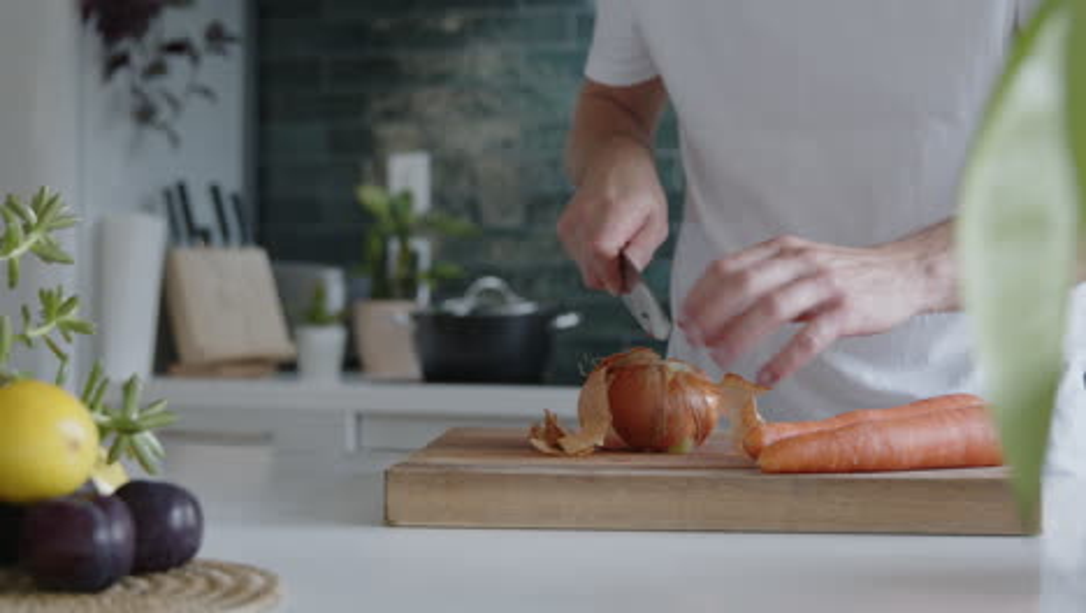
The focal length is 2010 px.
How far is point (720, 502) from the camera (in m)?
1.410
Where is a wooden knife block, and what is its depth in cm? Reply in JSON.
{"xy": [226, 312], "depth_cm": 278.5}
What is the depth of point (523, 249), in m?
2.990
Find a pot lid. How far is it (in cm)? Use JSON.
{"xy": [488, 300], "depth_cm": 295.7}
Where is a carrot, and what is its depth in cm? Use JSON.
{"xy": [892, 444], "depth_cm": 142.9}
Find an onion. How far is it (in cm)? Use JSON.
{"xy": [650, 402], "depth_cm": 150.6}
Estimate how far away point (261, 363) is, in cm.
283.1
